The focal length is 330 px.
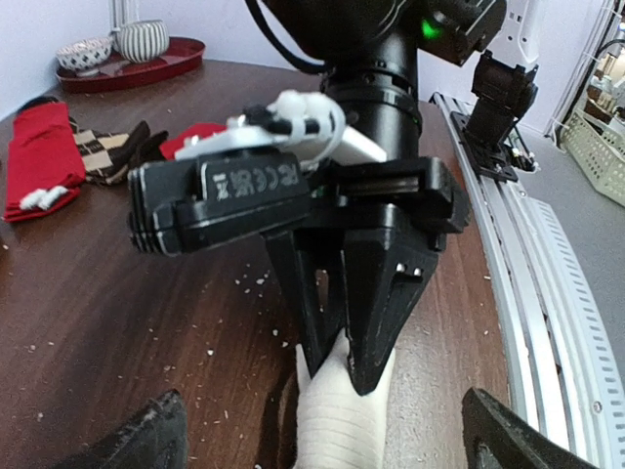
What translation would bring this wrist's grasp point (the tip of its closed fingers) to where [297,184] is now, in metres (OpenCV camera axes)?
(-0.008, -0.070, 0.004)

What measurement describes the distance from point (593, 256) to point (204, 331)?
1.398 feet

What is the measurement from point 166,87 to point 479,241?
483 millimetres

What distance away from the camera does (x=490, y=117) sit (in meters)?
0.395

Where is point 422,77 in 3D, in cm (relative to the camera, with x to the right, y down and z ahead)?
(20.7, -34.1, 59.4)

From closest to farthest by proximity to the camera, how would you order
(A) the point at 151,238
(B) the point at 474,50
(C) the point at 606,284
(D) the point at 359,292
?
1. (A) the point at 151,238
2. (D) the point at 359,292
3. (B) the point at 474,50
4. (C) the point at 606,284

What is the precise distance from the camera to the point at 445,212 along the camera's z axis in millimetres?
129

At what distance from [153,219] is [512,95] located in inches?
17.25

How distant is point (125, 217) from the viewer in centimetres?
23.8

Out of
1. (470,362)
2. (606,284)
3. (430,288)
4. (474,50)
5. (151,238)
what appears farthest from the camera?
(606,284)

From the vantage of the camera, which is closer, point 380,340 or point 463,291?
point 380,340

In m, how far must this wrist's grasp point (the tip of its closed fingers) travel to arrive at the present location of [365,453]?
0.048

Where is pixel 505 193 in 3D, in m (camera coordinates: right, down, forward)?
(0.229, -0.063, 0.363)

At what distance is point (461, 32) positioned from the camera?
141mm

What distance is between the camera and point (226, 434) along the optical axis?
0.147 metres

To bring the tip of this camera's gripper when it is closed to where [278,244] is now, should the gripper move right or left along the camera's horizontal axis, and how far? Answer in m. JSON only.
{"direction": "left", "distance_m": 0.021}

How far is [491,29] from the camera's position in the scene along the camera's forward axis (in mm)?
151

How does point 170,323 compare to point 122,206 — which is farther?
point 122,206

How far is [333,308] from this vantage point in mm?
178

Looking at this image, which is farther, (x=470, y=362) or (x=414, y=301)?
(x=470, y=362)

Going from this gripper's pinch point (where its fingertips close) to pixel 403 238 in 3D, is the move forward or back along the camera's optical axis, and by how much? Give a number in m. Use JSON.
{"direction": "forward", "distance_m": 0.036}

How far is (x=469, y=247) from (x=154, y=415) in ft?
0.916

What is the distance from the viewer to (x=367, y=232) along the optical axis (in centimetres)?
12.4

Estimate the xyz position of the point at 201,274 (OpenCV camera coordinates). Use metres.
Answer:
(-0.083, 0.021, 0.216)

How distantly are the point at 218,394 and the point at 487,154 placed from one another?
0.430 metres

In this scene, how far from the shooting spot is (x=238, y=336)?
189mm

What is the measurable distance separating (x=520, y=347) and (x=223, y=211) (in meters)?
0.239
